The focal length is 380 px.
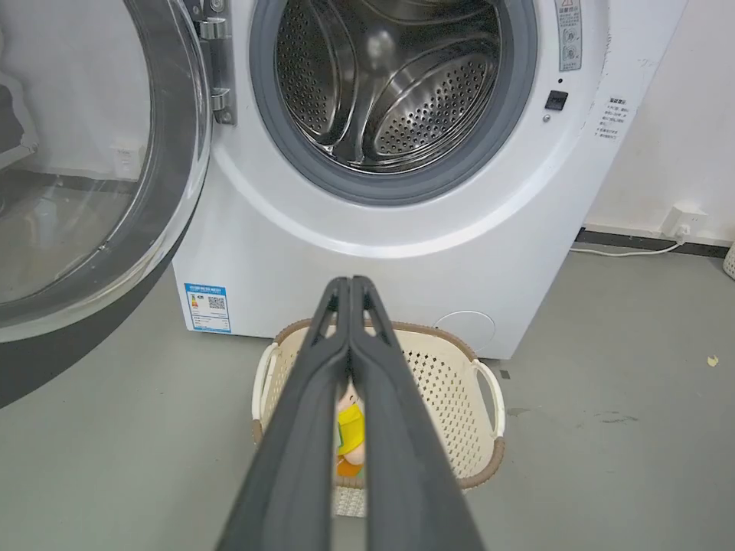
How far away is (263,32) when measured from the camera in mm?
413

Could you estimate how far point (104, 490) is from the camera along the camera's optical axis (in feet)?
1.580

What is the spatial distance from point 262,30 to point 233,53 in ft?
0.143

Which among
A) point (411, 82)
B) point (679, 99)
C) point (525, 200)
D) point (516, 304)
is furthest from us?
point (679, 99)

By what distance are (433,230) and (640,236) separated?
966 mm

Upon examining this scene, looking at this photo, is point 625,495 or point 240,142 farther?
point 625,495

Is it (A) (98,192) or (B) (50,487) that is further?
(B) (50,487)

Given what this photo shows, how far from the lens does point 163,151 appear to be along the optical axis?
1.126ft

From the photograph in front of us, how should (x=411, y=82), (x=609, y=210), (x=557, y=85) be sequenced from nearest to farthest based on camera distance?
(x=557, y=85), (x=411, y=82), (x=609, y=210)

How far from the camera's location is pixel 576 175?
1.609 ft

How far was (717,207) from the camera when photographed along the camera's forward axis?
43.74 inches

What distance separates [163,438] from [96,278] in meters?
0.355

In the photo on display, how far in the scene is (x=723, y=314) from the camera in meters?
0.967

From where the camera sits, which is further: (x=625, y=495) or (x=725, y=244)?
(x=725, y=244)

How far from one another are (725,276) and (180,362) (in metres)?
1.515

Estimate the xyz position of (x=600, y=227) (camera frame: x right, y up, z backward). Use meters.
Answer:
(0.720, 0.148, -1.157)

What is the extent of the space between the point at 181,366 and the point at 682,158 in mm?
1360

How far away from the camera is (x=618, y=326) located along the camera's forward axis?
0.884m

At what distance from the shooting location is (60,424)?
21.39 inches

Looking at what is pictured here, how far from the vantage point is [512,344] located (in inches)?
27.32

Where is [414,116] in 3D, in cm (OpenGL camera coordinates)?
(9.8, 34.3, -79.4)

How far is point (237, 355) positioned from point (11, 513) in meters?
0.357

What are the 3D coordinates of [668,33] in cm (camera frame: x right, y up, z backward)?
(33.0, 26.6, -39.0)
